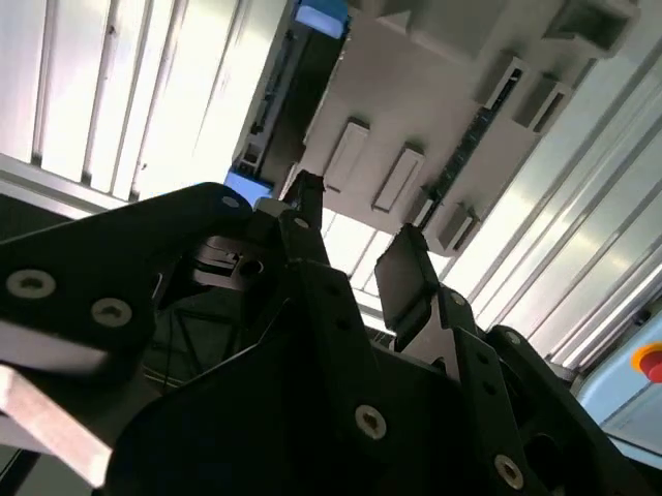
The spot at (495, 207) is 0 centimetres above the tabletop.
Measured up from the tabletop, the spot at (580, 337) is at 0 centimetres.
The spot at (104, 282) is 27 centimetres above the tabletop.
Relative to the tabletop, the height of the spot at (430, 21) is 15 centimetres.
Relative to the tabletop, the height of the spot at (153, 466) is 29 centimetres.
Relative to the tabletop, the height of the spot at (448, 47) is 15 centimetres.
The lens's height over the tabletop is 32 centimetres.
